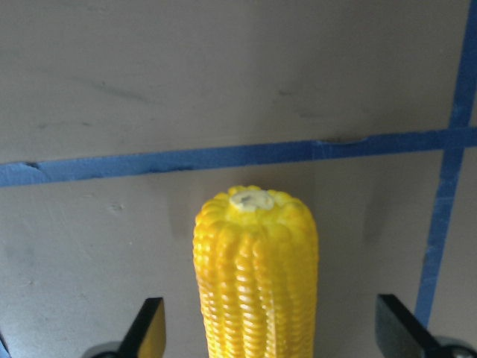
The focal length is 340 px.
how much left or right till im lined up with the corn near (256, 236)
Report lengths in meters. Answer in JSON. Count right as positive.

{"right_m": -0.007}

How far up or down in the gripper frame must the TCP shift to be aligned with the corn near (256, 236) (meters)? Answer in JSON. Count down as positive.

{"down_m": -0.041}

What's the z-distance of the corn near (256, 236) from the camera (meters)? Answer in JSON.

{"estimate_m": 0.125}

